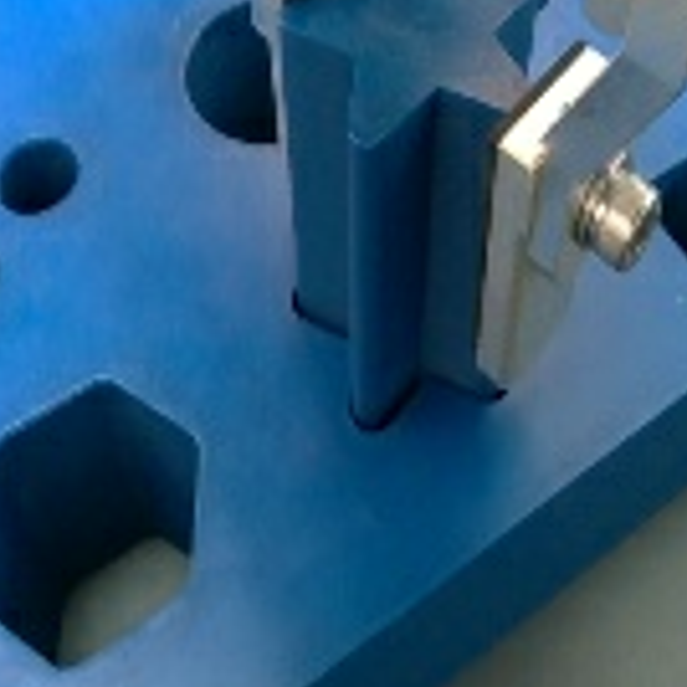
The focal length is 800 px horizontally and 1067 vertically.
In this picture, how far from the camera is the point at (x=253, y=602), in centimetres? Estimated at 13.6 cm.
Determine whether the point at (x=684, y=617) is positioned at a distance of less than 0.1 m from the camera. no
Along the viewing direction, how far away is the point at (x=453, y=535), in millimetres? Around 142 mm.
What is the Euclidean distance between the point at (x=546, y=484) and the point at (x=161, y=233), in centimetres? approx 9.0 cm
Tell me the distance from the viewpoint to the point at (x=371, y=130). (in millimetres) 108 mm from the camera.
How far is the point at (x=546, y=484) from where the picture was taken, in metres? 0.146 m, roughly.
